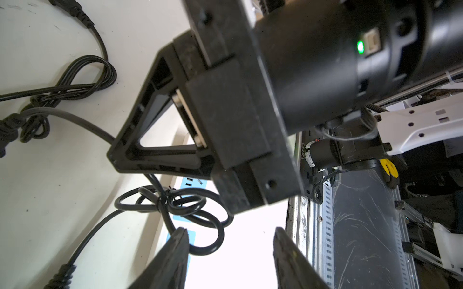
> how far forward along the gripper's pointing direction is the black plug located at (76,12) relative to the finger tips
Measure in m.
0.202
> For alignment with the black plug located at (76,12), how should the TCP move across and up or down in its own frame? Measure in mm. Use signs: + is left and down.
(+204, -137)
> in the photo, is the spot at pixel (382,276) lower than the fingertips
yes
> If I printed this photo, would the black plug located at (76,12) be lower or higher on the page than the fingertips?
higher
